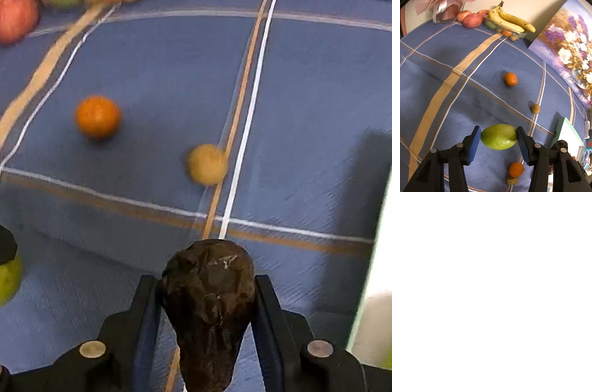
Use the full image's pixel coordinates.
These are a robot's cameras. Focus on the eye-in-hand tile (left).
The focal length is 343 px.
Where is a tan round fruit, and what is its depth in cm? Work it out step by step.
Location: (207, 164)
Edges: (207, 143), (207, 186)
Apparent size = 186 - 143 = 43 px
Physical size: about 2.7 cm
Depth = focal length * physical size / apparent size = 343 * 2.7 / 43 = 21.5 cm
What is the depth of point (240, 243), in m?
0.196
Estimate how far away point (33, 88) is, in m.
0.316
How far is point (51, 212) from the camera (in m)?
0.231
